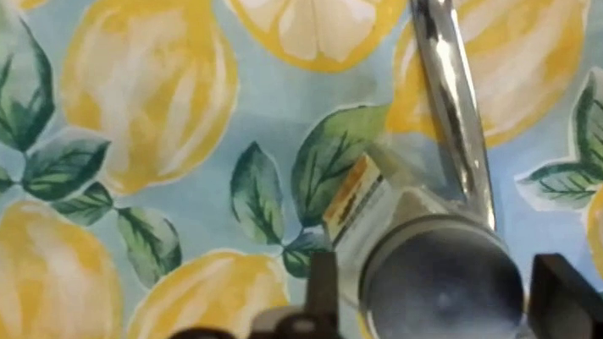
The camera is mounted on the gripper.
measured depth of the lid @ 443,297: 163 millimetres
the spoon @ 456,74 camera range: 248 millimetres
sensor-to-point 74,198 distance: 258 millimetres
